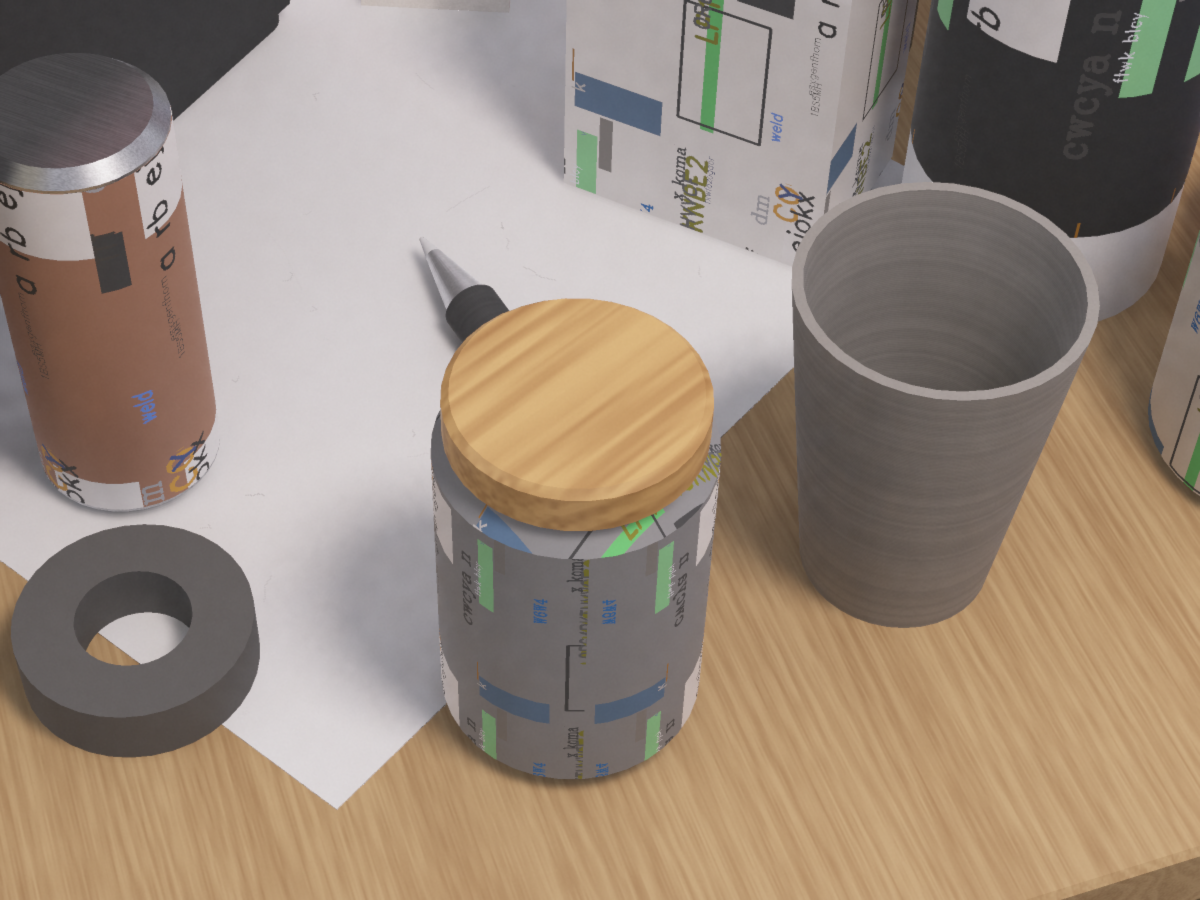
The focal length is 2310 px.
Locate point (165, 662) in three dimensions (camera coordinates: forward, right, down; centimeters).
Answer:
(61.9, -11.6, 5.7)

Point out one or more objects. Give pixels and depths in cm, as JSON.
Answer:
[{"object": "can", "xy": [103, 282], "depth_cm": 60.3}, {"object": "cup", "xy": [911, 452], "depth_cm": 58.7}]

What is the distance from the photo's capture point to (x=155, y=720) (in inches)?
24.06

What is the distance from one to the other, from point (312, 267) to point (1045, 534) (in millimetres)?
248

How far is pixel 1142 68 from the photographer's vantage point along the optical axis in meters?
0.657

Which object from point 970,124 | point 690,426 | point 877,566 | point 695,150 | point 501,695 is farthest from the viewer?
point 695,150

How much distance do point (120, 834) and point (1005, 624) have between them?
252 mm

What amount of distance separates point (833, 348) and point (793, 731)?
117 mm

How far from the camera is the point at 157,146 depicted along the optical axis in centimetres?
58.9

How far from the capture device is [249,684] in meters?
0.635

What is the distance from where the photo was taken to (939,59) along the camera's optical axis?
0.693 metres

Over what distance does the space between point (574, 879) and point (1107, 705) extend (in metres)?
0.158

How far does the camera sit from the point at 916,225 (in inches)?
24.58

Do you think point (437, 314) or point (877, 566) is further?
point (437, 314)

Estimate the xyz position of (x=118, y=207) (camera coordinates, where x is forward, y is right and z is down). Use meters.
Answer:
(0.588, -0.122, -0.062)

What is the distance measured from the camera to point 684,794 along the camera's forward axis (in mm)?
619

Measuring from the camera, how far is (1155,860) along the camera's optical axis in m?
0.610

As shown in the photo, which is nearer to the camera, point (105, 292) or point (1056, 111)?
point (105, 292)
